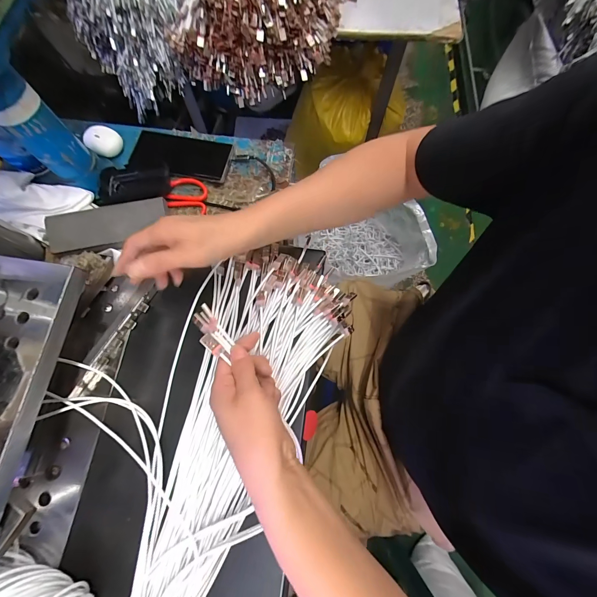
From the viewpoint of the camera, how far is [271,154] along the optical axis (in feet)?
1.582

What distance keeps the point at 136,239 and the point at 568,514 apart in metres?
0.439

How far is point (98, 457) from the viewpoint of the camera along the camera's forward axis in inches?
15.43

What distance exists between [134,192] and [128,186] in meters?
0.012

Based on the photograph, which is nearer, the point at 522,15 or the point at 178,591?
the point at 178,591

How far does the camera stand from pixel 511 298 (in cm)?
24.0

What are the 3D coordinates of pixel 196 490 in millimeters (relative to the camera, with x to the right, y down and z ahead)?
(-120, 224, 338)

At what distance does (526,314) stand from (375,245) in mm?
727

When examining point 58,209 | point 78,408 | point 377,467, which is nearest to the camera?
point 78,408

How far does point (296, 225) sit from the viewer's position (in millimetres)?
358

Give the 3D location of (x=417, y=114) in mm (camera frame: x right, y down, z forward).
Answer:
(617, -953, 1499)

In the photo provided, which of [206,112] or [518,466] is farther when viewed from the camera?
[206,112]

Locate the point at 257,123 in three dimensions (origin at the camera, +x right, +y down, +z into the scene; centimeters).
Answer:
(-19.6, -84.1, 139.2)

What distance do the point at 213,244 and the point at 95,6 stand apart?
1.988ft

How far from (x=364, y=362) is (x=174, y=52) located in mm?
710

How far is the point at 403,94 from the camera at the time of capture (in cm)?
160.2

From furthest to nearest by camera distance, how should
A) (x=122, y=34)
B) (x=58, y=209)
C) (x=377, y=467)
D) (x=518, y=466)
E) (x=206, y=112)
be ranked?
(x=206, y=112)
(x=122, y=34)
(x=377, y=467)
(x=58, y=209)
(x=518, y=466)

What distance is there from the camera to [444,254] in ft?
4.505

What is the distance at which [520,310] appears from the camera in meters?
0.231

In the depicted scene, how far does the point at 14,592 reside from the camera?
268mm

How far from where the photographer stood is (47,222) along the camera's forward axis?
394 mm

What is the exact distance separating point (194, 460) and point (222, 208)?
352 mm

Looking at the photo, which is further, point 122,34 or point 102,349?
point 122,34
